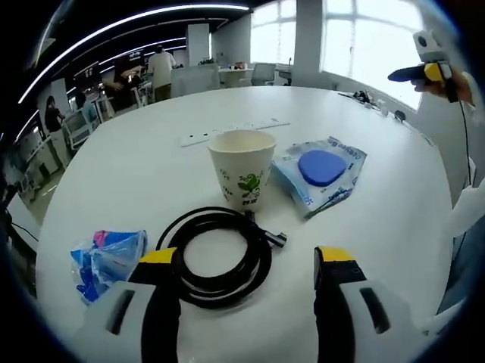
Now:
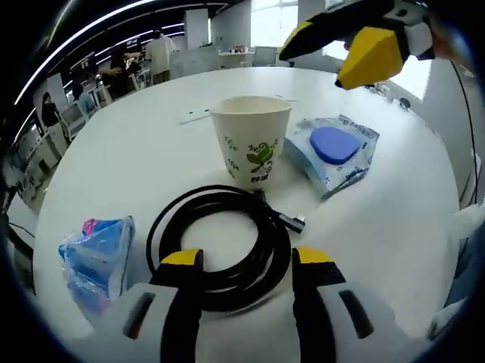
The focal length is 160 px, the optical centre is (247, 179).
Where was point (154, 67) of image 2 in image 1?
[156, 81]
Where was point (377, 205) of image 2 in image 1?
[359, 222]
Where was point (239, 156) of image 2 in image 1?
[231, 184]
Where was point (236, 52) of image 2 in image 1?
[235, 69]
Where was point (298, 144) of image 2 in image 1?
[285, 170]
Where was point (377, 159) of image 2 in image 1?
[362, 179]
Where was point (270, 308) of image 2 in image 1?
[255, 309]
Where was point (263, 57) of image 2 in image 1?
[262, 73]
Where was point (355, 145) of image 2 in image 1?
[340, 167]
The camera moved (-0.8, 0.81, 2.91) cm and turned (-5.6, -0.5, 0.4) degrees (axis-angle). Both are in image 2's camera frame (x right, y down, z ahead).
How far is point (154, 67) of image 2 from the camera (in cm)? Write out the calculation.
Match in image 1: (156, 81)
Lens distortion: too large to triangulate
Depth ≈ 166.6 cm
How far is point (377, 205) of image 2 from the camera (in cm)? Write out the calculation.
Match in image 1: (359, 222)
Lens distortion: too large to triangulate
Depth ≈ 15.1 cm
